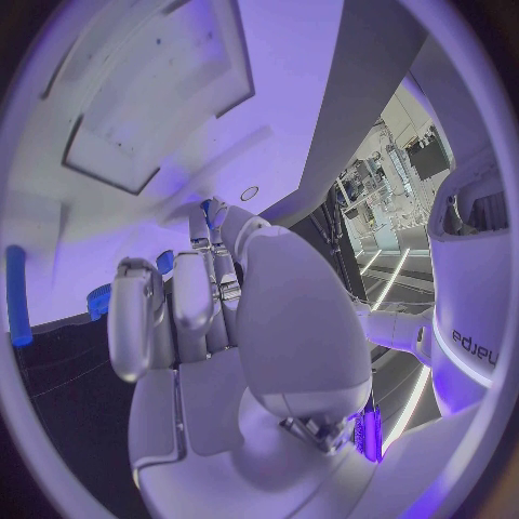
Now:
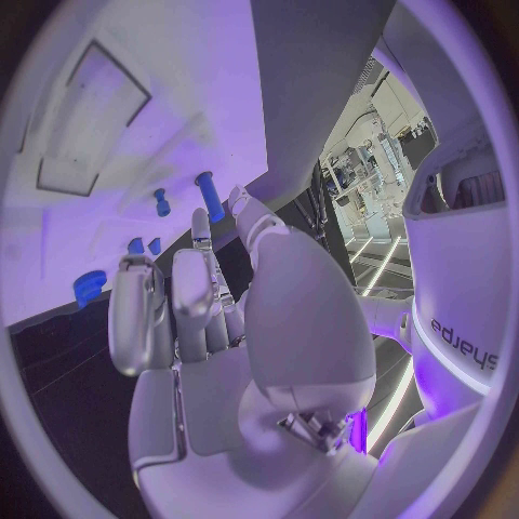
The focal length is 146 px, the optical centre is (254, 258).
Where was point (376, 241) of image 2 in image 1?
[385, 254]
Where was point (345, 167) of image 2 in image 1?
[353, 179]
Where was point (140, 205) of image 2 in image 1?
[181, 216]
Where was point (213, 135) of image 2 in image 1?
[269, 150]
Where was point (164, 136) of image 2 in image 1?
[229, 143]
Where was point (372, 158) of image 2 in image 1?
[380, 170]
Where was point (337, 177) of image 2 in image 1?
[346, 190]
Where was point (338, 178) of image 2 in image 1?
[347, 191]
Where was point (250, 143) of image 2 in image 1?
[295, 160]
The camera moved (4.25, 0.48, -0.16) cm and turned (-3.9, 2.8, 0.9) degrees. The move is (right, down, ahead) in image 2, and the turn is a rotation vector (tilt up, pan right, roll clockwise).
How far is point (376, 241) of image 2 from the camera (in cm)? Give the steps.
Same point in image 1: (385, 254)
Lens distortion: too large to triangulate
Depth ≈ 341.3 cm
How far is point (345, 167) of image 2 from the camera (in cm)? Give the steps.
Same point in image 1: (353, 179)
Lens distortion: too large to triangulate
Depth ≈ 249.8 cm
